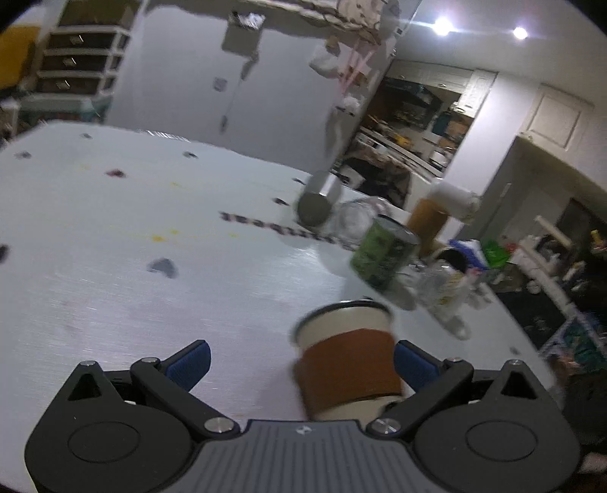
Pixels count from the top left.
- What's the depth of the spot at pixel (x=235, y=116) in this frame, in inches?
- Roughly 40 in
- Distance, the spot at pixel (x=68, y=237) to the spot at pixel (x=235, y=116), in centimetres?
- Roughly 103 cm
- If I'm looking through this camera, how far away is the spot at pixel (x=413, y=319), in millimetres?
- Roughly 351 mm
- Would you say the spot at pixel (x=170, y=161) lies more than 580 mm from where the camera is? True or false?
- False
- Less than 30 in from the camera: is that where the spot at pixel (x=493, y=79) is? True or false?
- False
